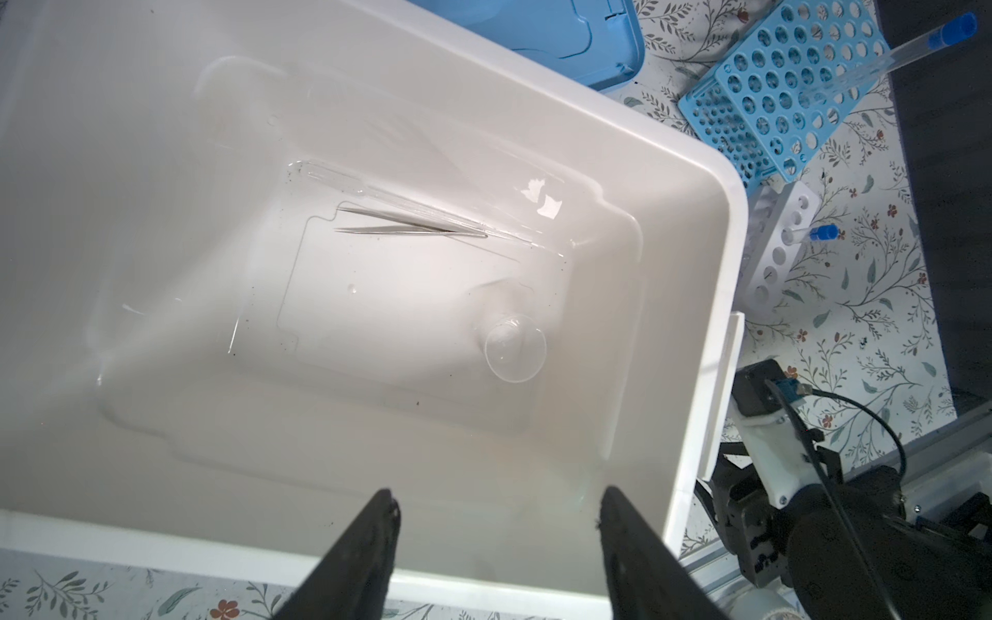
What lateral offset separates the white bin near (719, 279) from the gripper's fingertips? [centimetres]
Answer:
12.3 centimetres to the right or so.
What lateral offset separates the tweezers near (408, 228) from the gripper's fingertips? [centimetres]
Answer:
7.7 centimetres to the left or so.
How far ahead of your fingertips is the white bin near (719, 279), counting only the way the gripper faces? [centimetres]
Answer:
About 11.3 centimetres.
